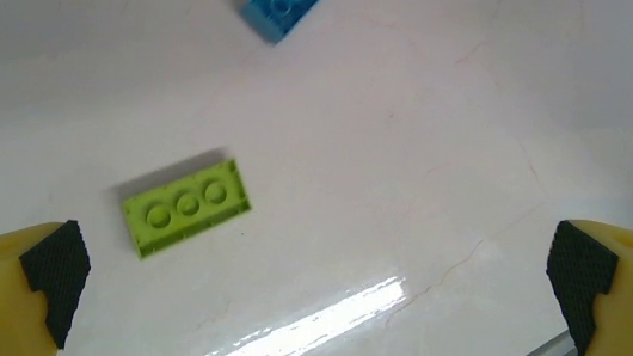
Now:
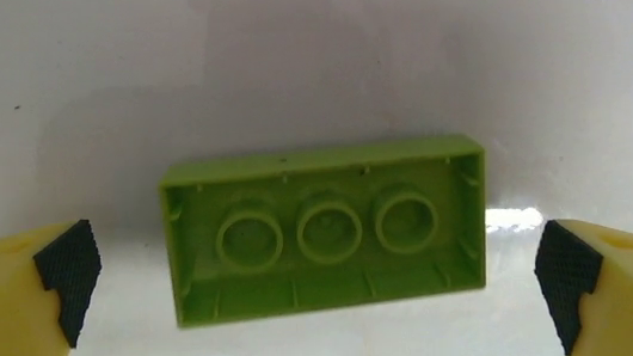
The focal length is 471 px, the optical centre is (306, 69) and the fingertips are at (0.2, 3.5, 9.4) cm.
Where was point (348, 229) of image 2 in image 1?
[196, 203]
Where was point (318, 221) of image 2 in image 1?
[183, 203]
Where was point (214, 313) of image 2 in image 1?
[153, 250]
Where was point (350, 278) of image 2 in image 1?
[202, 223]
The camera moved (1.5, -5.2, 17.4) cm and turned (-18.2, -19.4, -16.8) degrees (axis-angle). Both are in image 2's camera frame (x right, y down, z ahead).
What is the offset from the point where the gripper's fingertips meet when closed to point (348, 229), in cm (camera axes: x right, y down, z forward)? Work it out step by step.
In image 1: (196, 203)
Lens distortion: small
Without the rotation = (196, 203) rotated by (18.2, 19.4, 16.8) degrees = (347, 37)
Disparity in y = 37 - 229 = -192 px
Pixels from centre = 37 - 69 = -32 px
Depth = (focal length * move down - pixels from centre * move ahead) / disparity = (471 * (-5.2) - (-32) * 17.4) / (-192) = (-2449.2 - (-556.8)) / (-192) = -1892.4 / (-192) = 9.9 cm
Right of the camera = (x - centre x) * depth / focal length = (348 - 306) * 9.9 / 471 = 0.9 cm
Down from the camera = (y - centre y) * depth / focal length = (229 - 69) * 9.9 / 471 = 3.4 cm
Offset = (right, down, depth) - fingertips = (0.9, 3.4, 9.9) - (0.2, 3.5, 9.4) = (0.7, -0.1, 0.5) cm
Would the fingertips close on that exact spot? maybe
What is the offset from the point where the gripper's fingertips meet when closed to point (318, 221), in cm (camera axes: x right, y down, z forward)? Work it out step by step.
In image 1: (183, 203)
Lens distortion: small
Without the rotation = (183, 203) rotated by (18.2, 19.4, 16.8) degrees = (336, 33)
Disparity in y = 33 - 221 = -188 px
Pixels from centre = 33 - 69 = -36 px
Depth = (focal length * move down - pixels from centre * move ahead) / disparity = (471 * (-5.2) - (-36) * 17.4) / (-188) = (-2449.2 - (-626.4)) / (-188) = -1822.8 / (-188) = 9.7 cm
Right of the camera = (x - centre x) * depth / focal length = (318 - 306) * 9.7 / 471 = 0.2 cm
Down from the camera = (y - centre y) * depth / focal length = (221 - 69) * 9.7 / 471 = 3.1 cm
Offset = (right, down, depth) - fingertips = (0.2, 3.1, 9.7) - (0.2, 3.5, 9.4) = (0.0, -0.4, 0.3) cm
Would the fingertips close on that exact spot? yes
